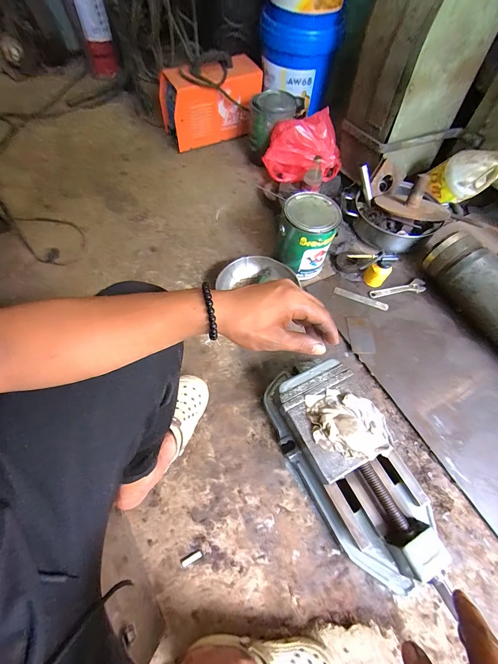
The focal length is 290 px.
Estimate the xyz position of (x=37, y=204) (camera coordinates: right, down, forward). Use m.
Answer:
(-0.847, -0.510, 1.156)

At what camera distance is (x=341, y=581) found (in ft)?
1.936

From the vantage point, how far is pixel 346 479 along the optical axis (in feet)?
2.001

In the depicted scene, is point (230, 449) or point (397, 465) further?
point (230, 449)

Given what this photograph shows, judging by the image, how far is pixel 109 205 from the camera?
1.125 metres

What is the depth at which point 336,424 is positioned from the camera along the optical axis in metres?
0.589

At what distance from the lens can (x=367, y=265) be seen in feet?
2.984

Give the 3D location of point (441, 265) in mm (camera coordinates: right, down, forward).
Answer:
(595, -204, 892)

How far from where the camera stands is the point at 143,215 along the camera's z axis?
111.6 centimetres

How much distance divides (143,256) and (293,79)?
90.6 cm

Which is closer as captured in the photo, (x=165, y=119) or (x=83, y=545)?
(x=83, y=545)

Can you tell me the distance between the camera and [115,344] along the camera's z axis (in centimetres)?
27.8

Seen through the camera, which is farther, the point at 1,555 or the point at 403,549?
the point at 403,549

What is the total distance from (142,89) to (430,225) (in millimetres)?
1484

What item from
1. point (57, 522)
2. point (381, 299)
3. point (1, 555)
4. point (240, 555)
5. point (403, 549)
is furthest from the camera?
point (381, 299)

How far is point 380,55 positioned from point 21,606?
4.596 feet

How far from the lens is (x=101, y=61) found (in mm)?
1585

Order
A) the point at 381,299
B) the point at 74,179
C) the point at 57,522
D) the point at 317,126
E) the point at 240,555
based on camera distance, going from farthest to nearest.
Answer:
the point at 74,179 > the point at 317,126 > the point at 381,299 > the point at 240,555 > the point at 57,522

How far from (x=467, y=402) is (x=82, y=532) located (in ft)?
2.999

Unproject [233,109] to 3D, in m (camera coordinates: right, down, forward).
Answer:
(-0.065, -0.942, 1.225)

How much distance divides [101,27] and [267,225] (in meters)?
1.661

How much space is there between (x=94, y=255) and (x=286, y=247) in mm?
683

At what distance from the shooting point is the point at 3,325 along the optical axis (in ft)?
0.847
